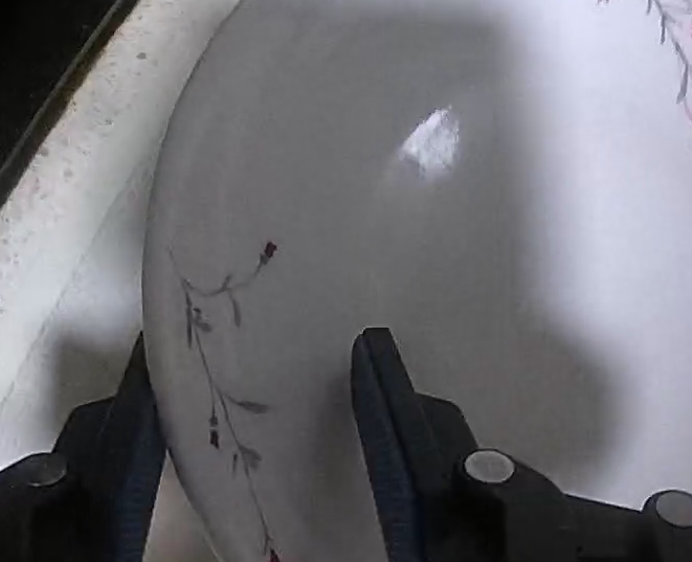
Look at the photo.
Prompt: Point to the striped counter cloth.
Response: I'd need a view that shows the striped counter cloth, and this one doesn't.

Prompt: Locate the white floral bowl with one point.
Response: column 469, row 201

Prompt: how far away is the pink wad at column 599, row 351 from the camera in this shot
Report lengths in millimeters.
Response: There isn't a pink wad in this view.

Prompt: Need depth of the point at column 369, row 188 from the camera. Report lengths in millimeters.
Response: 157 millimetres.

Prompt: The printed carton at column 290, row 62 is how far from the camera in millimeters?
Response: This image doesn't seem to have a printed carton in it.

